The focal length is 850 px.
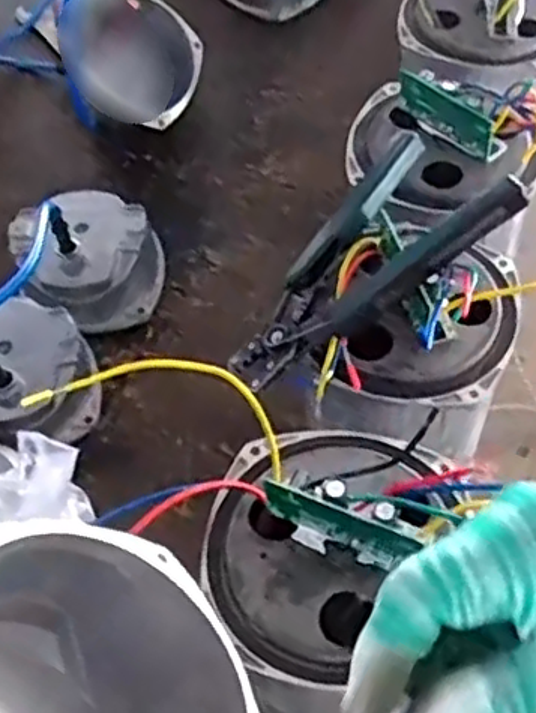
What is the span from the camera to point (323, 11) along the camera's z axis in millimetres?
1156

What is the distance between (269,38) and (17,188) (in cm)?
40.4

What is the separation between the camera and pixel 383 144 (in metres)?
0.59

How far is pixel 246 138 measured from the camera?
97.6cm

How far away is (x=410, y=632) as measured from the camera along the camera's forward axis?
0.26 meters

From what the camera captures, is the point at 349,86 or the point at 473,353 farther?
the point at 349,86

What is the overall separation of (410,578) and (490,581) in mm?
25

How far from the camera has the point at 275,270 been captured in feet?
2.81

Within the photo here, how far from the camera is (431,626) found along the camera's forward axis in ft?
0.86

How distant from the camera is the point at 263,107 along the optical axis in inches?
39.57

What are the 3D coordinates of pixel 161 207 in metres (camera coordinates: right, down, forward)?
(-0.111, -0.155, 0.899)

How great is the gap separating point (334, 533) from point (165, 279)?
0.47 metres

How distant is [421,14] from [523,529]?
0.53 metres

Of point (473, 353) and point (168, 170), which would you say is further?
point (168, 170)

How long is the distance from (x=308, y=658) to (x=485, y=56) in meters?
0.48

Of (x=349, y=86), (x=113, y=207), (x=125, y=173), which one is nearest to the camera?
(x=113, y=207)

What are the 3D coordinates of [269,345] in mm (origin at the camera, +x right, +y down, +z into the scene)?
(1, -6, 487)

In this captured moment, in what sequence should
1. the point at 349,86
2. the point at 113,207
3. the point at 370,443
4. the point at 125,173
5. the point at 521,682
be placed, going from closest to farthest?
the point at 521,682, the point at 370,443, the point at 113,207, the point at 125,173, the point at 349,86

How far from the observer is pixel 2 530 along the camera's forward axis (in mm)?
320

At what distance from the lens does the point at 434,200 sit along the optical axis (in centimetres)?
56.5

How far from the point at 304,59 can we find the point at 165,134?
24.4 cm

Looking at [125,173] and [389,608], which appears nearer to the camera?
[389,608]

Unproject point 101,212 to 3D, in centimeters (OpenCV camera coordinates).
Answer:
(-15.3, -13.3, 79.9)
